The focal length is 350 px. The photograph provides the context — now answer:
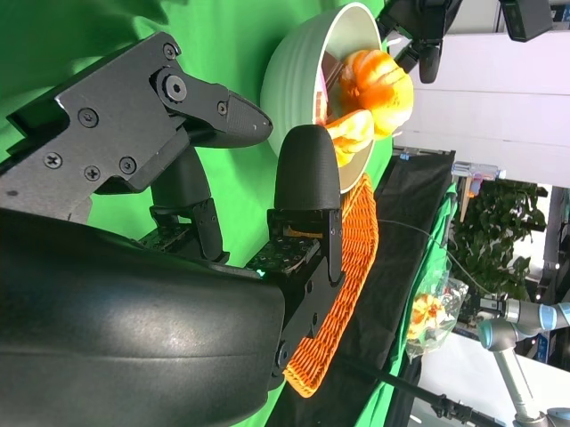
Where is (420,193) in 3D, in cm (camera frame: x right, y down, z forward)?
(45.3, -6.7, 119.6)

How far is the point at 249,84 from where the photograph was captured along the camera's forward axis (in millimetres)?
362

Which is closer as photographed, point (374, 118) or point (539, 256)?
point (374, 118)

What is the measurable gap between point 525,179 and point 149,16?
302.1cm

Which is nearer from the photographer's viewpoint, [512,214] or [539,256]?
[512,214]

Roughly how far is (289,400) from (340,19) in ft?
2.851

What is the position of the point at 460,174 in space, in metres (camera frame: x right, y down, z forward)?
(0.647, -0.145, 1.311)

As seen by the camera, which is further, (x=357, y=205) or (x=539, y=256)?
(x=539, y=256)

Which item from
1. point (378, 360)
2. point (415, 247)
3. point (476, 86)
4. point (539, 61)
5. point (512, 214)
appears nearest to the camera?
point (378, 360)

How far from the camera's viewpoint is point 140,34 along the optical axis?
0.247m

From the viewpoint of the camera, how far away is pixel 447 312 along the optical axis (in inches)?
39.63

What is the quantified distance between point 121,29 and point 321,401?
2.980 ft

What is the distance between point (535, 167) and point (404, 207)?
194.9 centimetres

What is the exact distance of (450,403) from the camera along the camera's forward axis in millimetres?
782

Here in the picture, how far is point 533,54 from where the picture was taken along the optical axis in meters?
2.000

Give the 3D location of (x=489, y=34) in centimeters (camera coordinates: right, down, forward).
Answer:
(119.0, -106.9, 204.3)

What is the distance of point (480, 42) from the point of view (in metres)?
2.095

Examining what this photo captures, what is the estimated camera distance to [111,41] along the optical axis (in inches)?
9.16

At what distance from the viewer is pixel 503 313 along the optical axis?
1.104 m

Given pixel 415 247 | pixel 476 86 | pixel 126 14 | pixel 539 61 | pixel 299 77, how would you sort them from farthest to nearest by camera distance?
pixel 476 86 → pixel 539 61 → pixel 415 247 → pixel 299 77 → pixel 126 14

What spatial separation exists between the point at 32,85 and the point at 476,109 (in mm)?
2727

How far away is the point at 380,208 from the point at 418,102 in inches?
68.51

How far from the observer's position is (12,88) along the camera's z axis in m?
0.191
